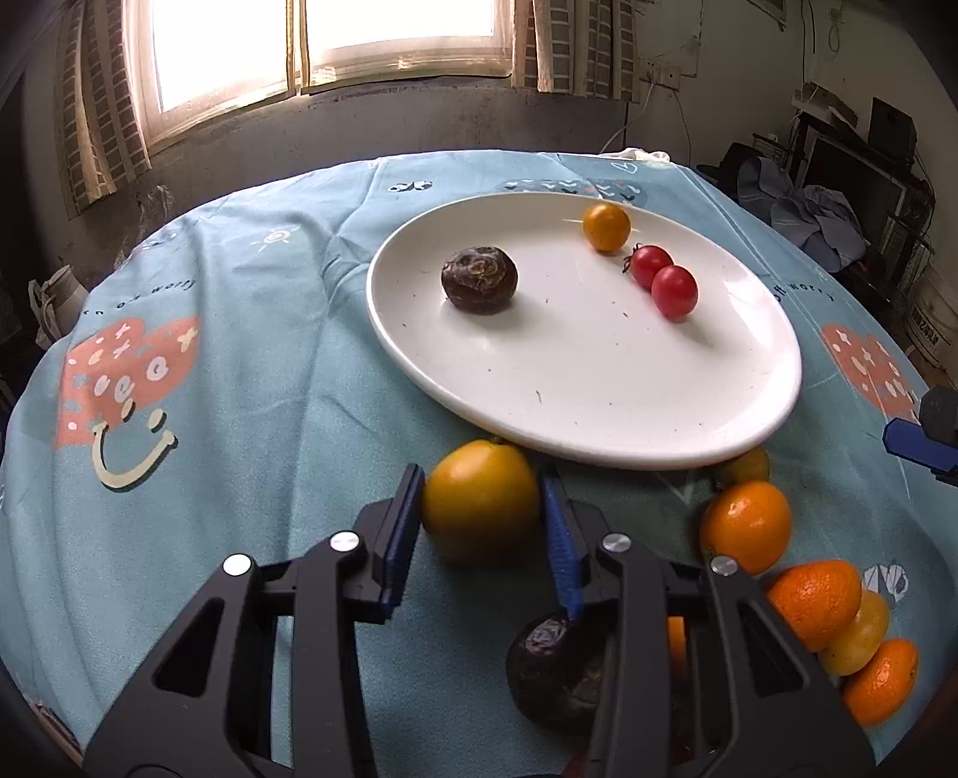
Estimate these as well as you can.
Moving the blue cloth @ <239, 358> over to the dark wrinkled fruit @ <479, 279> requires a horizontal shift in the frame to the right.
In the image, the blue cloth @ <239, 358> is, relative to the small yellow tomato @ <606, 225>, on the left.
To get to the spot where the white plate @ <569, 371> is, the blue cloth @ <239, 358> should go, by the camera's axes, 0.176 meters right, 0.008 meters down and 0.002 meters forward.
